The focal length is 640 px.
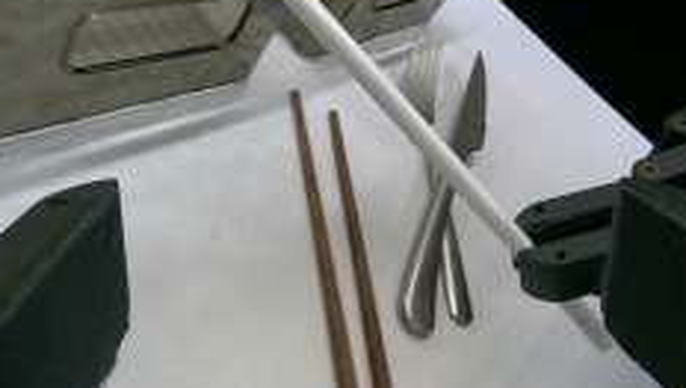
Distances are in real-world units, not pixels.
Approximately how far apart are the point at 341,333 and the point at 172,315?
67 mm

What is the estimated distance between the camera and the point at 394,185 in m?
0.338

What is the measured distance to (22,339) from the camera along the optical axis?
66mm

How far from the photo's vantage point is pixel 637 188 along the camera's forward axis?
9.1 centimetres

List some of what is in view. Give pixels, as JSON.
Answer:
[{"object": "held white chopstick", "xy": [341, 48]}]

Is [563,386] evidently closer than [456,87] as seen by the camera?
Yes

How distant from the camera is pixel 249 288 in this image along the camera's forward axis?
0.253 metres

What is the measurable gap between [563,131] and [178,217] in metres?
0.316

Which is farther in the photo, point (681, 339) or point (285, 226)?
point (285, 226)

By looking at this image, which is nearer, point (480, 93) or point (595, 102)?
point (480, 93)

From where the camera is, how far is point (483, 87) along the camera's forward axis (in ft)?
1.354

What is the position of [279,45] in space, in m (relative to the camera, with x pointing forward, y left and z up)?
(0.360, 0.036, 0.084)

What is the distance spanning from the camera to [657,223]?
0.085 meters

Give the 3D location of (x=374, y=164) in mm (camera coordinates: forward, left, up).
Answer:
(339, -16, 16)

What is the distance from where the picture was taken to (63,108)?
241mm

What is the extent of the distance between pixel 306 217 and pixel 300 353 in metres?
0.067

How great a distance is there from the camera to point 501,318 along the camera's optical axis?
12.48 inches

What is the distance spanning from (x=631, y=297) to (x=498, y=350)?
0.723 feet
